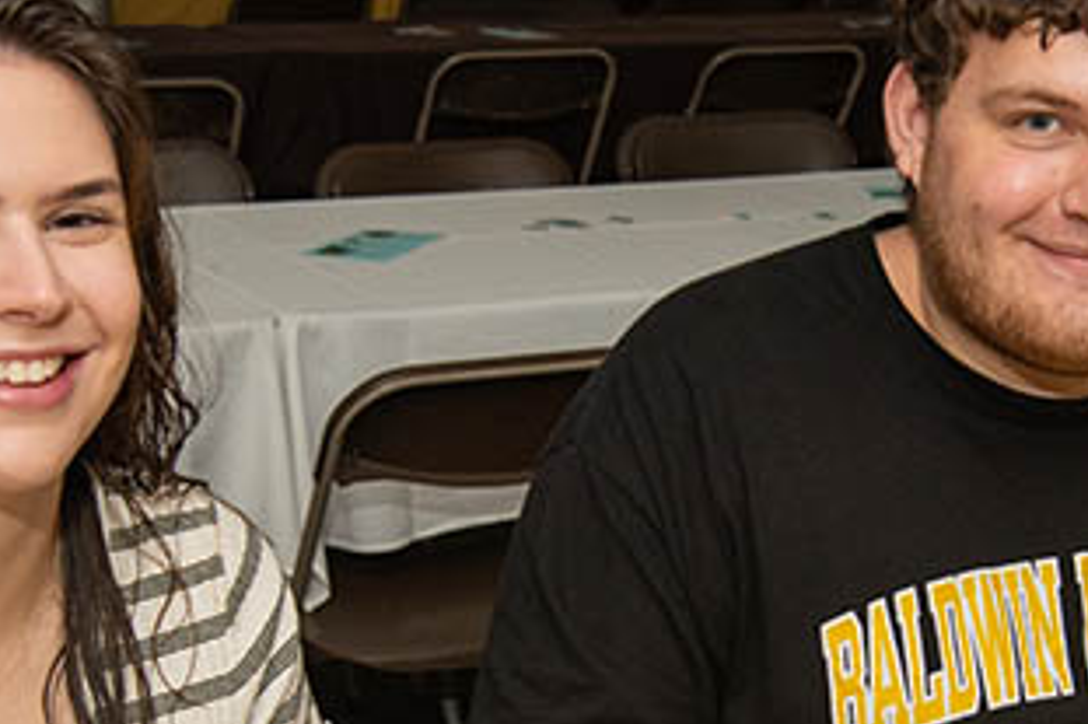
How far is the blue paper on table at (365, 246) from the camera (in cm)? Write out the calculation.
Edge pixels: (308, 254), (438, 235)
Real size ≈ 23.7 cm
Size in pixels = √((438 − 308)² + (254 − 235)²) = 131 px
Focal length ≈ 2190 px
Depth = focal length × real size ÷ size in pixels = 2190 × 23.7 ÷ 131 = 396.2 cm
